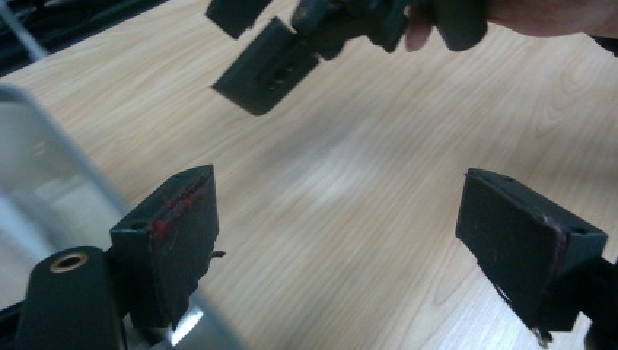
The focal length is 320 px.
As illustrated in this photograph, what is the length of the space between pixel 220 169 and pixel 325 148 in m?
0.092

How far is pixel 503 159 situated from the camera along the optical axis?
26.6 cm

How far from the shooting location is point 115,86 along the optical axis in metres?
0.337

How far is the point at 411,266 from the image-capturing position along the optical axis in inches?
8.53

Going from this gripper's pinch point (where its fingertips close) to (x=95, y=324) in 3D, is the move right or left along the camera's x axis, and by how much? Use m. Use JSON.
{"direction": "left", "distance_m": 0.042}

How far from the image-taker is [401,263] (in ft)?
0.716

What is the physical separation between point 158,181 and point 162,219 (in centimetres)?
21.7

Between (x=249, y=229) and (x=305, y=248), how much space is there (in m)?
0.044

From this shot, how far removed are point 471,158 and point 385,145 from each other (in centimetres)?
7.3

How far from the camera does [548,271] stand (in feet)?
0.216

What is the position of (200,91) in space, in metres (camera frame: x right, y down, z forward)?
(-0.113, -0.088, 0.328)

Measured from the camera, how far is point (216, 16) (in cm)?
18.4

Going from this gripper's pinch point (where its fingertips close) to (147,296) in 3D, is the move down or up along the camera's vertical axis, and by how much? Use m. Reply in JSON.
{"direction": "down", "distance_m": 0.018}

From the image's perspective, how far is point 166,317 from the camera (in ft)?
0.224

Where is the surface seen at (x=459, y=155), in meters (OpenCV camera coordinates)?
(0.129, -0.017, 0.270)

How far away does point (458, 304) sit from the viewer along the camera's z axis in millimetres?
202

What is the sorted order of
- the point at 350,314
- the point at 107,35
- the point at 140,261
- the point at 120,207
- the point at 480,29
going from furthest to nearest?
1. the point at 107,35
2. the point at 120,207
3. the point at 350,314
4. the point at 480,29
5. the point at 140,261

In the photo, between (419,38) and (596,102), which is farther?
(596,102)

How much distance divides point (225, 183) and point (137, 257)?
0.201m

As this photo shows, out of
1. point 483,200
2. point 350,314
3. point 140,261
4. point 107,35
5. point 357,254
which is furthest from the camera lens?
point 107,35

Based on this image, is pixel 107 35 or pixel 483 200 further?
pixel 107 35

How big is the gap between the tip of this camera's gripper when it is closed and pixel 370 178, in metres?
0.152

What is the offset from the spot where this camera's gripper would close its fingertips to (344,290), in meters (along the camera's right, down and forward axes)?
(0.014, 0.069, 0.095)

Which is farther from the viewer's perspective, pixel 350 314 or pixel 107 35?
pixel 107 35

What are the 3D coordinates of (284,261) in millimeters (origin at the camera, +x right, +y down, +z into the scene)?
(-17, 60, 221)

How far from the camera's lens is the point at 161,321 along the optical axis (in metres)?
0.068

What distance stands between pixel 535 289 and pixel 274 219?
0.615ft
